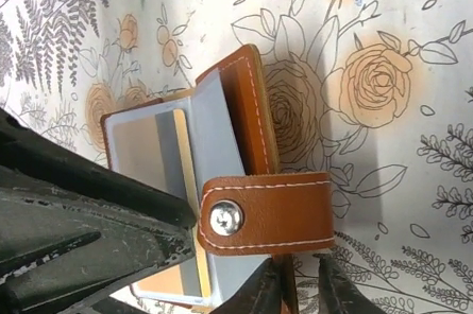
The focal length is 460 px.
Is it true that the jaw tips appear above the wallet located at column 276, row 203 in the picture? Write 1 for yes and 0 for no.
0
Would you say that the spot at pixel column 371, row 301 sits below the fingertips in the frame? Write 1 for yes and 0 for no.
1
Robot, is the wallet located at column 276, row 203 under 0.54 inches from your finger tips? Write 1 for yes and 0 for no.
0
